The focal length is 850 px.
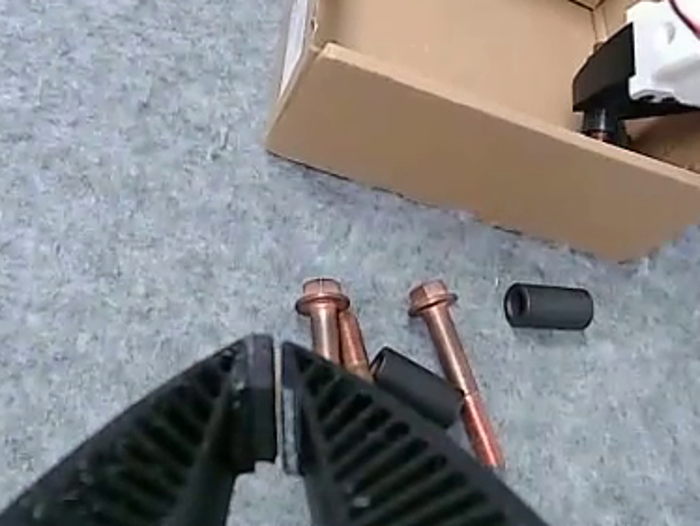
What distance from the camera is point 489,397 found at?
341 millimetres

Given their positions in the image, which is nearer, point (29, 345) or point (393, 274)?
point (29, 345)

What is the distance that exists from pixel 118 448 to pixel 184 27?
0.31 meters

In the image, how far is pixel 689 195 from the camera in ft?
1.14

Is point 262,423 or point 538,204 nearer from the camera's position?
point 262,423

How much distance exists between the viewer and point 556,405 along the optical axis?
0.35 metres

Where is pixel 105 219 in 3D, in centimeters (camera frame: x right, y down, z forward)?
(-9.5, -1.7, 32.8)

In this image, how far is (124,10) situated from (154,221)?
0.362ft

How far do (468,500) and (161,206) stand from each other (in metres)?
0.26

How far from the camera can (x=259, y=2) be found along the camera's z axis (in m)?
0.41

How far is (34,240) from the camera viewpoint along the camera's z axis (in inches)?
12.39

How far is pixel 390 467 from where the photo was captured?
0.334 feet

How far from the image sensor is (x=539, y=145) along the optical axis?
1.090 feet

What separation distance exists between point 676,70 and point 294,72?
0.15m

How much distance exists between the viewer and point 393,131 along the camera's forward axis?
1.109ft

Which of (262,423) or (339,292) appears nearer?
(262,423)

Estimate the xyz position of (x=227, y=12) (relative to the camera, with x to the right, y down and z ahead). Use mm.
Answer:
(-59, -120, 399)
